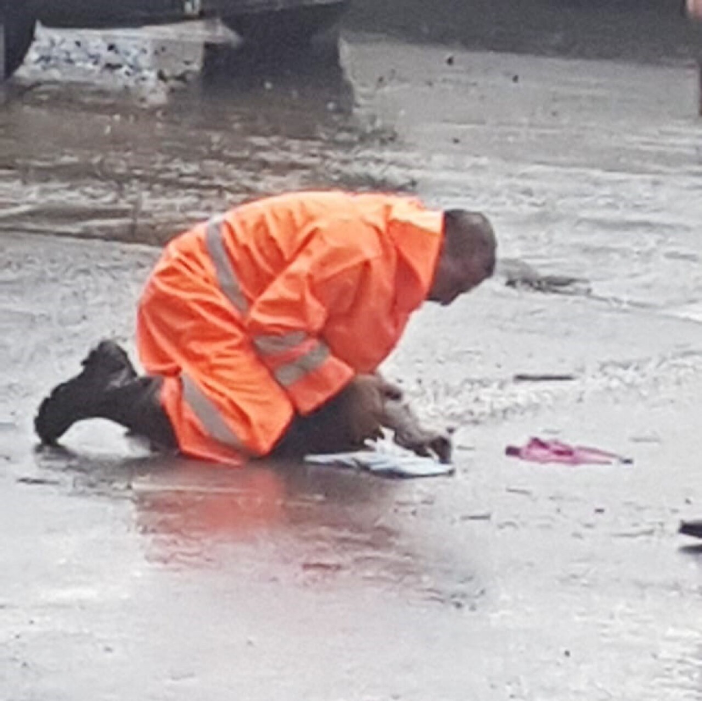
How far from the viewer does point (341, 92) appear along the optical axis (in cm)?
2715

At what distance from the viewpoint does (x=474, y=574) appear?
32.8 feet

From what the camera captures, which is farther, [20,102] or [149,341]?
[20,102]

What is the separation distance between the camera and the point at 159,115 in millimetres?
24706

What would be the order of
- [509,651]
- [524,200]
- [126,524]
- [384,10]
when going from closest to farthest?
[509,651] < [126,524] < [524,200] < [384,10]

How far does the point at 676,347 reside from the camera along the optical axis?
15.0m

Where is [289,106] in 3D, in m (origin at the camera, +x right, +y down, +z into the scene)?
(-0.37, -1.46, 25.52)

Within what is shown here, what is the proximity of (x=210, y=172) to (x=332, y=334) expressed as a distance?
9.11 m

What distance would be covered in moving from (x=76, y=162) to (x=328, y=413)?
30.6ft

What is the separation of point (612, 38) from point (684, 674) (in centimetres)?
2575

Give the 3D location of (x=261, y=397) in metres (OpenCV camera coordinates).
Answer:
(-0.25, 0.13, 11.76)

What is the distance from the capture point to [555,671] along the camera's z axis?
870 cm

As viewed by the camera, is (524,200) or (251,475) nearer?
(251,475)

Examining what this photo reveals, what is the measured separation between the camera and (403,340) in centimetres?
1481

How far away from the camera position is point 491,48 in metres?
32.8

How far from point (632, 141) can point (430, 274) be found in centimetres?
1263

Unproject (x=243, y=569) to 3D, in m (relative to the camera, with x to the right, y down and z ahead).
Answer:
(-0.25, 0.51, 9.86)

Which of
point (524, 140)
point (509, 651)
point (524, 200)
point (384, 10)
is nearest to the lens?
point (509, 651)

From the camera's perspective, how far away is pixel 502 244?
1856cm

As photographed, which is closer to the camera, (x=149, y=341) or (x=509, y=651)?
(x=509, y=651)

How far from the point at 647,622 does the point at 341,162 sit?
41.1 feet

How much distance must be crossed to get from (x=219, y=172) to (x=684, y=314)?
16.7 feet

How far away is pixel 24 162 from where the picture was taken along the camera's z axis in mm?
20853
